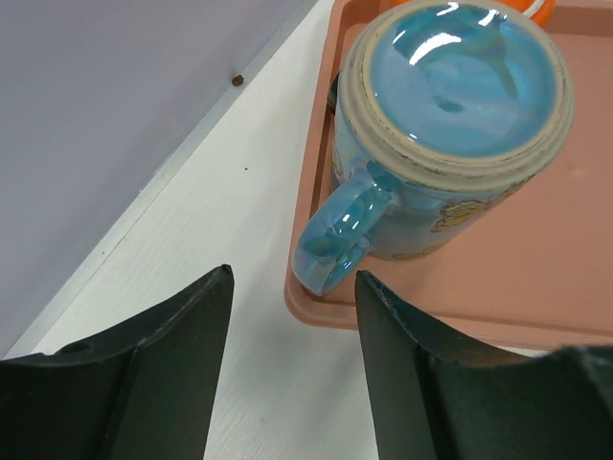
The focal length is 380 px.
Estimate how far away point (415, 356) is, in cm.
6.7
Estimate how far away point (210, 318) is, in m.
0.117
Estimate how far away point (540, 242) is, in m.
0.233
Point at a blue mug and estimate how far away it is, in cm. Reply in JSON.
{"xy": [456, 98], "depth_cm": 12.9}
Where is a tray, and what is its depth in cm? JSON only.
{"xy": [533, 287], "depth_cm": 22.6}
